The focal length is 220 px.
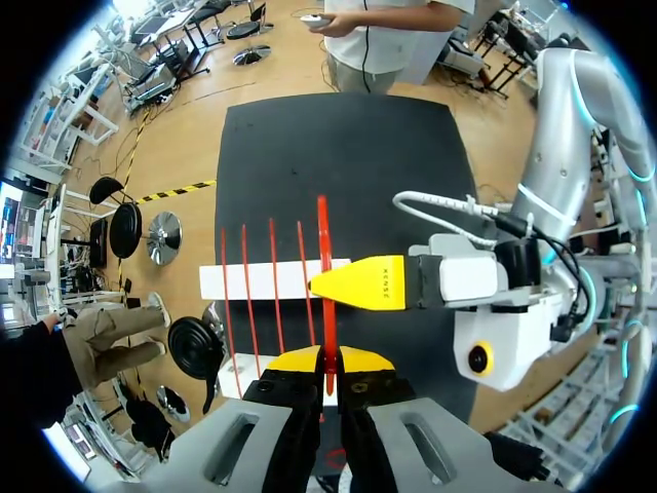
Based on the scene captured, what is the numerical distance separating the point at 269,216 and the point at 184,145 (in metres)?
1.49

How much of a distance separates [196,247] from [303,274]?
1.21m

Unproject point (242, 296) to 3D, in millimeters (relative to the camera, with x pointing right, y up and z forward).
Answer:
(-157, -74, 351)

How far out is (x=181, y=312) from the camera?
1.20 meters

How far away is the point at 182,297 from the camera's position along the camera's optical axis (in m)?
1.20

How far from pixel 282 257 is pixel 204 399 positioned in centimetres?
156.1

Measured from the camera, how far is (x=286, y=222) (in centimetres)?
47.0

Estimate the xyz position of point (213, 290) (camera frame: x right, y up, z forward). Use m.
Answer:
(-0.218, -0.066, 0.349)

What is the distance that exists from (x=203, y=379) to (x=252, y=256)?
0.81m

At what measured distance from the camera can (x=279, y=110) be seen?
1.595ft

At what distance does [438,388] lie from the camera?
463 mm

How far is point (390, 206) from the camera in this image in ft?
1.58

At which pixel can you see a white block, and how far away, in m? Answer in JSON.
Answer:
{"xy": [235, 279], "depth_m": 0.352}

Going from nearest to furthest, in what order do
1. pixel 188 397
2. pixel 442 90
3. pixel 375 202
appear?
pixel 375 202, pixel 188 397, pixel 442 90

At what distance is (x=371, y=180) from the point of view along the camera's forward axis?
1.586 feet

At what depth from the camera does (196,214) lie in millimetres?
1227

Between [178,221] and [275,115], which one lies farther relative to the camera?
[178,221]

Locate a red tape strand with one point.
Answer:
[325, 267]

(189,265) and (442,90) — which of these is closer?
(189,265)
